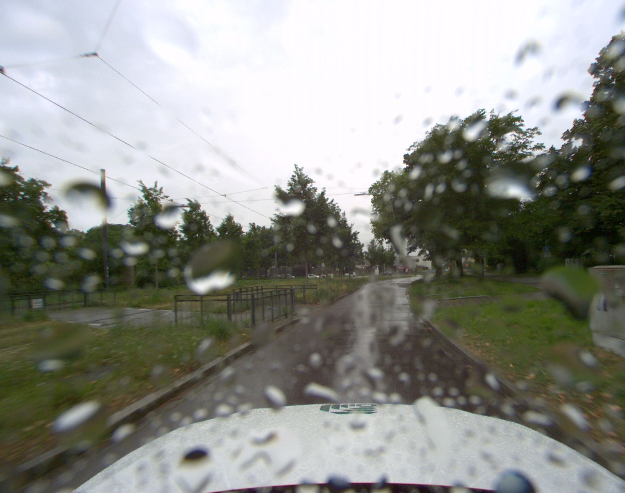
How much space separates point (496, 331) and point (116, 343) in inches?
296

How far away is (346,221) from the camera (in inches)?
1338

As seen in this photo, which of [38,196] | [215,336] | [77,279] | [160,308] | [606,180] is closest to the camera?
[215,336]

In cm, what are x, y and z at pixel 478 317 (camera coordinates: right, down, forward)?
(434, 182, 854)

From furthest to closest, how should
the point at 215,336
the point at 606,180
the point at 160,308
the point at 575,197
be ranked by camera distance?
the point at 575,197, the point at 606,180, the point at 160,308, the point at 215,336

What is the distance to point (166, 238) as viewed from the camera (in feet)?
74.8

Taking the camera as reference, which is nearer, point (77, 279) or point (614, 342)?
point (614, 342)

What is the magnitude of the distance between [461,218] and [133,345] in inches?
859

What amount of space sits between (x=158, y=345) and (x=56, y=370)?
134cm

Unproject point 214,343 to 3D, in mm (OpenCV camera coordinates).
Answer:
(-1898, 1908, 6946)

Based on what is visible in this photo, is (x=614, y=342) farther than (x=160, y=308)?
No

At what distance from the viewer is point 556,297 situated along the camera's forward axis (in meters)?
11.2

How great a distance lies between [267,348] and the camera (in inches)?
286

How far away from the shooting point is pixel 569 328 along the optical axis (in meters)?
6.45

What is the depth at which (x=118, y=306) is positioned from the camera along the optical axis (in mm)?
18323

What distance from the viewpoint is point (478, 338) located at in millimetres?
6904

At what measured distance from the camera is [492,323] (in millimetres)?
7579

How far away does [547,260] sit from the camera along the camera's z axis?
30.6m

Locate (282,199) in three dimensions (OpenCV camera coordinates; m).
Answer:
(-1.63, -2.68, 20.91)

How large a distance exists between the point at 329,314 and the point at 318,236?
8.04 meters

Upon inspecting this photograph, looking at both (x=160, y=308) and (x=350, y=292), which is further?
(x=350, y=292)

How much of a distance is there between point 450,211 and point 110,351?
21.7 metres

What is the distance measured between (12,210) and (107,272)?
10.4m
